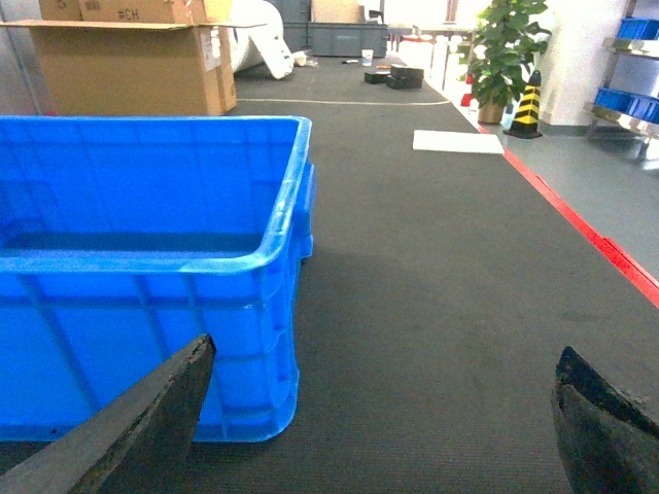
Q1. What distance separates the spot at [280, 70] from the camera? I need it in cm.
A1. 182.2

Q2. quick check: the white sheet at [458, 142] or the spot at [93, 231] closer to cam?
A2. spot at [93, 231]

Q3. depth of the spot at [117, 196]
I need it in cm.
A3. 54.3

